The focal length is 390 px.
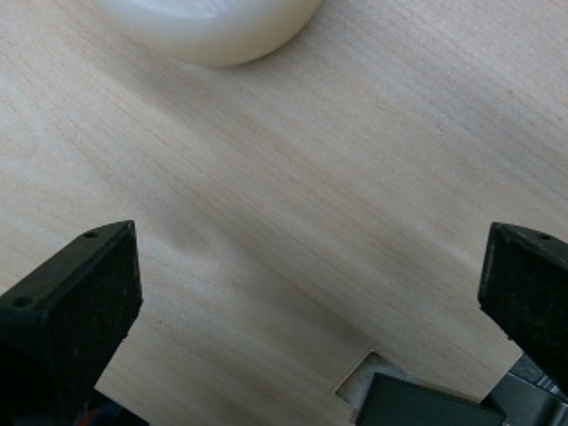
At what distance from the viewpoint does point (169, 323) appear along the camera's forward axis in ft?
0.433

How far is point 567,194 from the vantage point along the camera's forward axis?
0.396 feet

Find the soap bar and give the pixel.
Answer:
(206, 27)

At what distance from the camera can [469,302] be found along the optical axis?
0.422ft

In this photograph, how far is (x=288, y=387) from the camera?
136mm

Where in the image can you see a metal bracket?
(418, 400)

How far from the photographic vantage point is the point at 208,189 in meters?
0.122

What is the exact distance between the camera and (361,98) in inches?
4.57

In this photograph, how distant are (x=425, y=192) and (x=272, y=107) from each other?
0.054 meters

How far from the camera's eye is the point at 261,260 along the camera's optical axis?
0.127m

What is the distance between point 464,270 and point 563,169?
1.68 inches

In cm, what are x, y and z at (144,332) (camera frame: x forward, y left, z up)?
(13.3, 4.8, -4.2)

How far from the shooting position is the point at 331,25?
11.2 centimetres

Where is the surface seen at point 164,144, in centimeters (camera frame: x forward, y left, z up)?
(12.0, 3.7, 2.1)

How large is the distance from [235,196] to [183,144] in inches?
0.89

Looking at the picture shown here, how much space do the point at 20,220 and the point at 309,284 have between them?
0.098m
